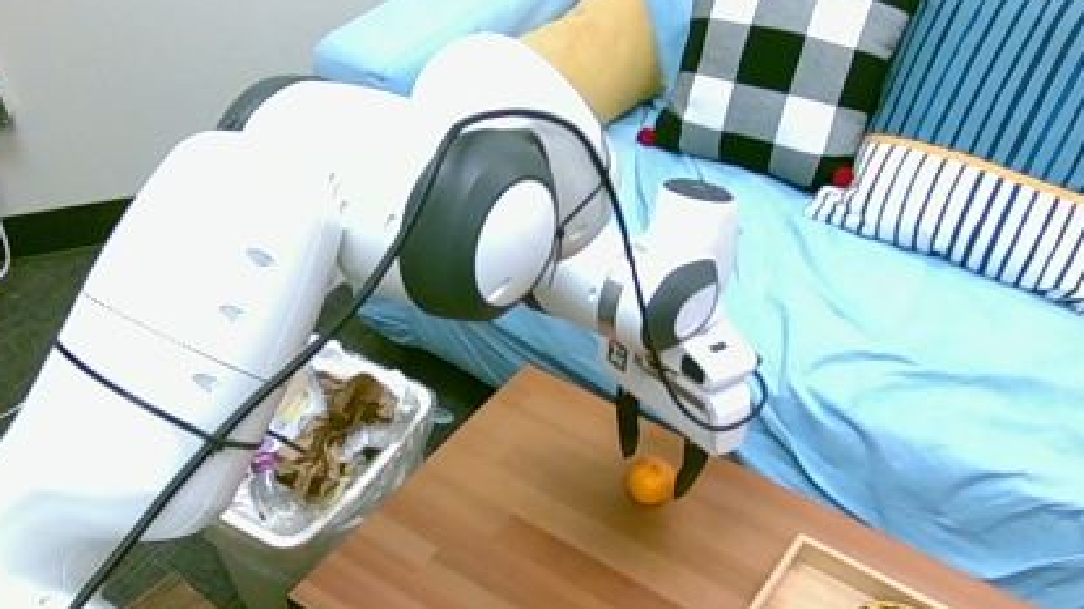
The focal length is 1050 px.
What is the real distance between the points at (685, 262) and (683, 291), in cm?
3.2
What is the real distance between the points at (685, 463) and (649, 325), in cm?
24.9
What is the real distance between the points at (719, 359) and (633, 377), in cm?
13.6
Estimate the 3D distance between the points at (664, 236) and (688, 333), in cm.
8.9
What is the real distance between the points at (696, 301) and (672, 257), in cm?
4.4
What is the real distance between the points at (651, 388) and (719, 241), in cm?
20.1
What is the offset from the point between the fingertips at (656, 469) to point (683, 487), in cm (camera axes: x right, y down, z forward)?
2.3, 1.9, -4.1
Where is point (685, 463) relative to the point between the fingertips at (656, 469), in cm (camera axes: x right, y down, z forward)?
2.1, -0.7, -6.7
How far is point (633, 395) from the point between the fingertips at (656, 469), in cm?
9.2
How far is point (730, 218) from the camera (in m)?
0.968
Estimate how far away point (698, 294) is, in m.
0.926
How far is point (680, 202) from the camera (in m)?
0.951
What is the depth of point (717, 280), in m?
0.953
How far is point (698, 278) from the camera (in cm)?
93.1
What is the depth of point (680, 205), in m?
0.950
